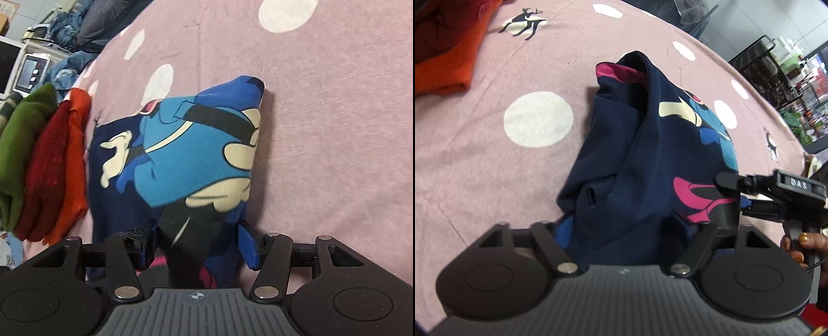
Question: Can you tell how far the garment seen at (x=184, y=155) is from the camera, in cm? Return JSON.
Answer: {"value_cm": 13.9}

Question: Which lies at the greater depth: the surface at (x=351, y=202) or the surface at (x=73, y=315)? Return JSON.
Answer: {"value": "surface at (x=351, y=202)"}

Question: The surface at (x=315, y=101) is how far from the camera, in cm? Return JSON.
Answer: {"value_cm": 15.0}

Question: Which of the surface at (x=222, y=183) and the surface at (x=59, y=156) is the camera farther from? Return JSON.
Answer: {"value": "surface at (x=59, y=156)"}

Question: Does the surface at (x=169, y=202) or the surface at (x=29, y=156) sit farther from the camera? Return JSON.
Answer: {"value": "surface at (x=29, y=156)"}

